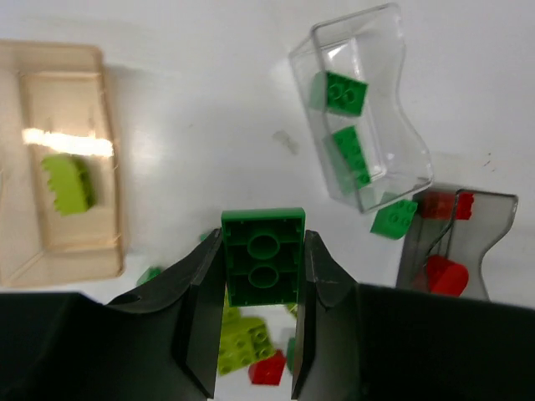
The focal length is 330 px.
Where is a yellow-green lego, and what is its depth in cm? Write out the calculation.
Pixel: (69, 181)
Edge pixels: (60, 153), (78, 212)
Span in pixels = sqrt((78 - 60)^2 + (212 - 153)^2) = 62 px
Real span: about 4.6 cm
Distance = focal length * real span / span in pixels = 330 * 4.6 / 62 = 24.5 cm
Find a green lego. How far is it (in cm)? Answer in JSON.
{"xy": [262, 240], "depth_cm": 13.1}
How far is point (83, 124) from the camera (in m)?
0.272
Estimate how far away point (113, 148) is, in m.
0.281
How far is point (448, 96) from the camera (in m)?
0.365
